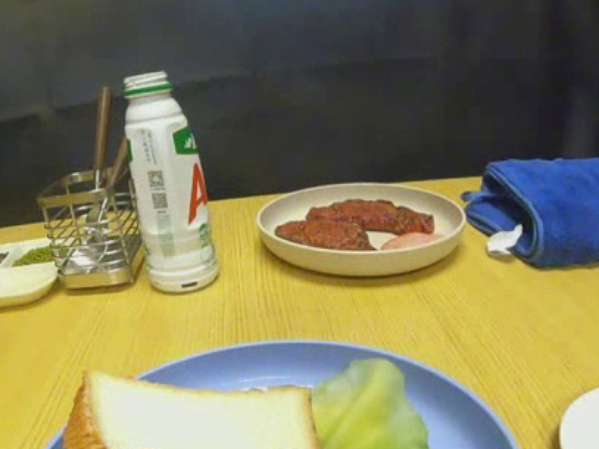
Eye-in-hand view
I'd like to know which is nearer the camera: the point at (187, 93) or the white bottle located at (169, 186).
The white bottle located at (169, 186).
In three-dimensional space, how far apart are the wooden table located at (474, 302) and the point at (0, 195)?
Around 678 millimeters.
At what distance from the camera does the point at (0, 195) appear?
Around 635 millimeters.
